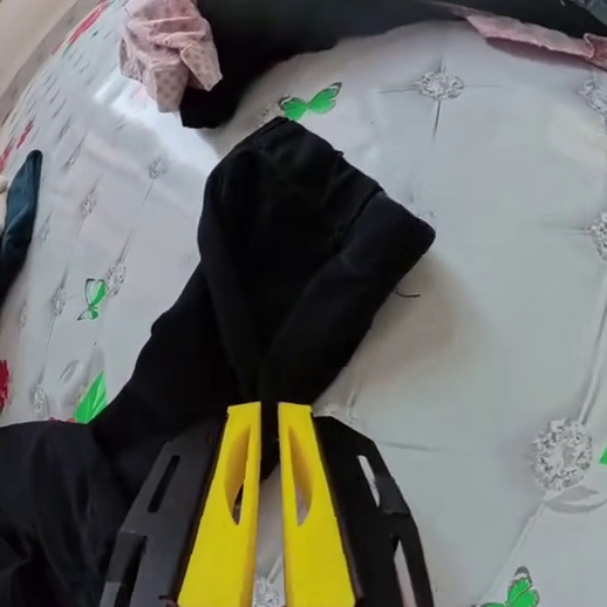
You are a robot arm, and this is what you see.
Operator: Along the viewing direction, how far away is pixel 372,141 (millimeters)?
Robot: 293
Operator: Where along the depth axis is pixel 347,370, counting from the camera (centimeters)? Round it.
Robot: 24
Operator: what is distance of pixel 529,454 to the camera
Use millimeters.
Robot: 179
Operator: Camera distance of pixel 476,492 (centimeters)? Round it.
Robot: 18
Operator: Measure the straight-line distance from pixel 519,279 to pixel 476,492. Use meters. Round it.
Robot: 0.15
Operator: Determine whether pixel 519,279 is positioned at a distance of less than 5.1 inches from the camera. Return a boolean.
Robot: false
